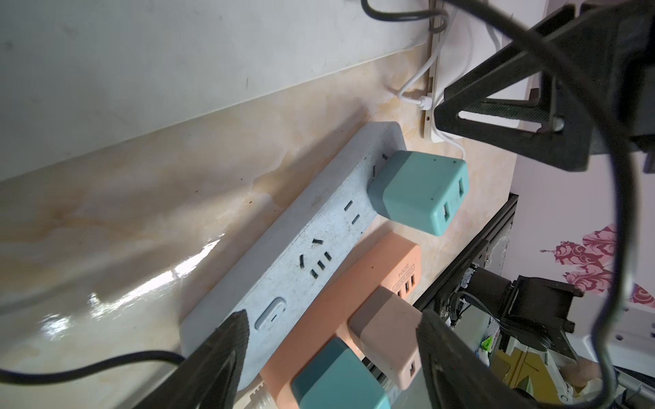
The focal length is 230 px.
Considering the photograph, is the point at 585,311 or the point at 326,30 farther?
the point at 585,311

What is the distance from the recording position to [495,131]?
14.0 cm

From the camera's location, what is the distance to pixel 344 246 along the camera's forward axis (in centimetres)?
14.8

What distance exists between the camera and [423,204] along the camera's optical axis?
0.12 m

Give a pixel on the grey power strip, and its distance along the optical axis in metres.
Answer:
(301, 244), 0.124 metres

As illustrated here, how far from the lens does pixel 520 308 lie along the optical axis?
32.8 centimetres

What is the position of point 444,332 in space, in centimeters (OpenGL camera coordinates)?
(3.9, -4.4, -7.9)

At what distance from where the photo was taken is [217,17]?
88mm

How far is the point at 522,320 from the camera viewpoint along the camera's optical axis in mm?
317

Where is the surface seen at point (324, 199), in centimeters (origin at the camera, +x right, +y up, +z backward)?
(-0.3, -0.1, -13.2)

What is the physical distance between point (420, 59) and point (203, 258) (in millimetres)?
217

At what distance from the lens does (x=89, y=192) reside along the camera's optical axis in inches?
3.38

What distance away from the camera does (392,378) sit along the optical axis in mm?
142

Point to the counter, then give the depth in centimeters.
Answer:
(106, 213), 9.0 centimeters

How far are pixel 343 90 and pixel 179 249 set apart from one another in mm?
128

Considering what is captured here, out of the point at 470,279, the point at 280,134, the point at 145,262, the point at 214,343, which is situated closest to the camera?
the point at 214,343

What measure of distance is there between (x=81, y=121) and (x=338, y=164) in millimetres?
115

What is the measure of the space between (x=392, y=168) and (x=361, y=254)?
89 mm

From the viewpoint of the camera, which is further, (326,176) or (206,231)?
(326,176)
